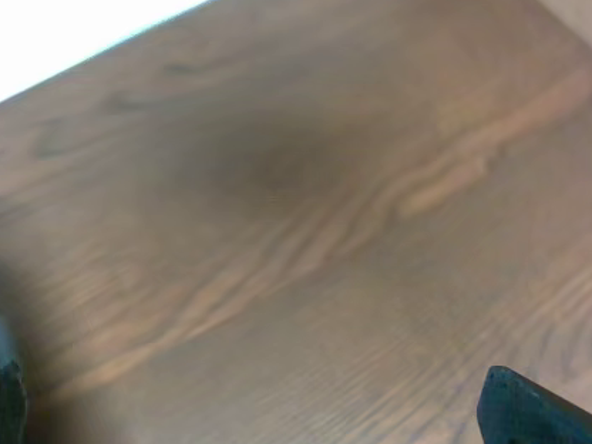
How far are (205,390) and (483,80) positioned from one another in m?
0.413

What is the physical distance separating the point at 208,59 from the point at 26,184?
243mm

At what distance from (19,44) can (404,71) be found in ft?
1.349

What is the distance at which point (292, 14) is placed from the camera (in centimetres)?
54.3

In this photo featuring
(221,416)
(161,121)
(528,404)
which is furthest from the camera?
(161,121)

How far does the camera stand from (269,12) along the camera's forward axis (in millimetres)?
546

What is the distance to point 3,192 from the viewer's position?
0.461 meters

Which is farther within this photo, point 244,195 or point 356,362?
point 244,195

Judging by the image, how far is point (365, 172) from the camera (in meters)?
0.462

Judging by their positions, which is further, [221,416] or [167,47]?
[167,47]

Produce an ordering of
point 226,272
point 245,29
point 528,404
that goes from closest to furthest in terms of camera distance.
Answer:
1. point 528,404
2. point 226,272
3. point 245,29

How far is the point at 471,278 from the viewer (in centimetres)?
42.0

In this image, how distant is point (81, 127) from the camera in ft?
1.609

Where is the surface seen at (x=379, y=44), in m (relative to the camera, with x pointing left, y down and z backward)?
(-0.090, -0.195, -0.523)

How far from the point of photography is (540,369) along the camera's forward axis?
15.34 inches

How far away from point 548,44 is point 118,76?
469 mm

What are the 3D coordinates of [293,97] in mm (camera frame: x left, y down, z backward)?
(4, -133, -499)

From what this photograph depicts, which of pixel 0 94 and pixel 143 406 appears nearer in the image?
pixel 143 406

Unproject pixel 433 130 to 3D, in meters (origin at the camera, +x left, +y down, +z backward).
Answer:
(-0.136, -0.092, -0.479)

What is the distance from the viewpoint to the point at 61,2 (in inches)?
17.95

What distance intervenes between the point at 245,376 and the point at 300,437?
0.066 metres

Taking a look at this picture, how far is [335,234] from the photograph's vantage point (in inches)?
17.24

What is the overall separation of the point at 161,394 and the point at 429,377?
8.86 inches
